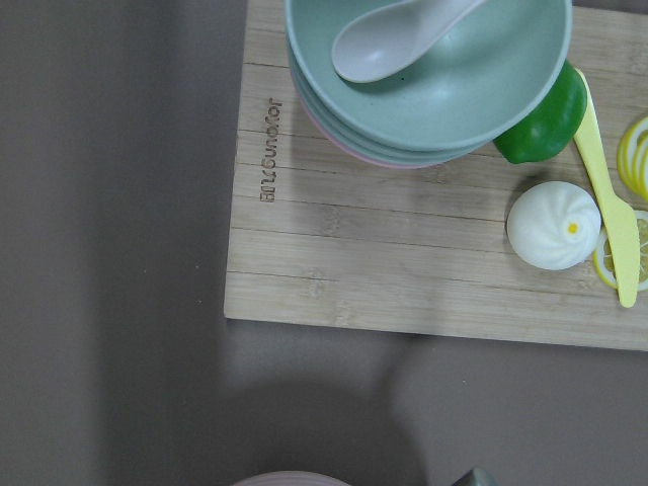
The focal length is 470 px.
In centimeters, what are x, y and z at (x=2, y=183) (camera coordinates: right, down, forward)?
(-22.9, -4.1, 33.1)

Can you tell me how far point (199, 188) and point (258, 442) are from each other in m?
0.194

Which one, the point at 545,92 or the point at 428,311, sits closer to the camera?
the point at 545,92

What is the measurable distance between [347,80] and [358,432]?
0.253 metres

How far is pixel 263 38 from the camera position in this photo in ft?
1.034

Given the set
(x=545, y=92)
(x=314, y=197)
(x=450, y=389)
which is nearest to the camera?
(x=545, y=92)

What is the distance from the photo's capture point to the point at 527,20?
0.246 metres

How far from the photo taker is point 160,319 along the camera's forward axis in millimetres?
342

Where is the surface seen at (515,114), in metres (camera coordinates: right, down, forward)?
(0.089, -0.059, 0.219)

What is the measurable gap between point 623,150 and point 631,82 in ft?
0.161

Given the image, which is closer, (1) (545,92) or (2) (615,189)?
(1) (545,92)

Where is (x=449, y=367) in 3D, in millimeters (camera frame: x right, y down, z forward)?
(93, 94, 352)

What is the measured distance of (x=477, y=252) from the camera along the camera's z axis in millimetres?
332

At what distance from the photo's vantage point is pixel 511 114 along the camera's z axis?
0.222m

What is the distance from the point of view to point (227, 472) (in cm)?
35.2

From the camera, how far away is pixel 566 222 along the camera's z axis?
300 mm

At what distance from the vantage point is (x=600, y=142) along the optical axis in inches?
12.85

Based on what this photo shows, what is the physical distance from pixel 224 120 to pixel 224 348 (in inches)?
6.51

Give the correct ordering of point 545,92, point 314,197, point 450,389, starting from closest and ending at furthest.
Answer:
point 545,92 → point 314,197 → point 450,389

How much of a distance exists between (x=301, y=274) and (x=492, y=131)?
16.4 cm

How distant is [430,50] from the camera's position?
10.46 inches

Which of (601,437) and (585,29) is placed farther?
(601,437)

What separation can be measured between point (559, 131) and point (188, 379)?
303 millimetres
